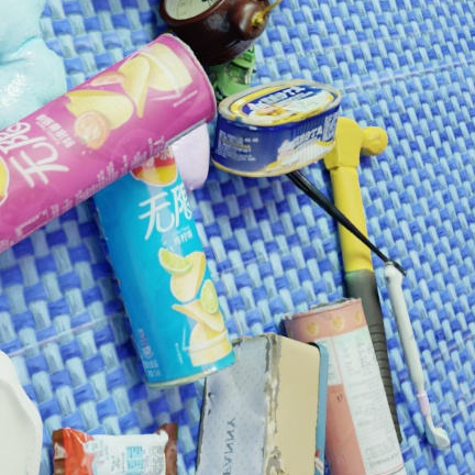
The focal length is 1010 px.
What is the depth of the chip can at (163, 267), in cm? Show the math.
Edge pixels: (132, 170), (194, 381)
True size across the line of sight: about 16.1 cm
Size in pixels = sqrt((194 - 132)^2 + (381 - 170)^2) = 220 px
Depth = focal length * true size / size in pixels = 1010 * 16.1 / 220 = 73.9 cm
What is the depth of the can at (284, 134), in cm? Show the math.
Edge pixels: (215, 128), (336, 128)
True size across the line of sight: about 10.3 cm
Size in pixels = 336 - 215 = 121 px
Depth = focal length * true size / size in pixels = 1010 * 10.3 / 121 = 86.0 cm
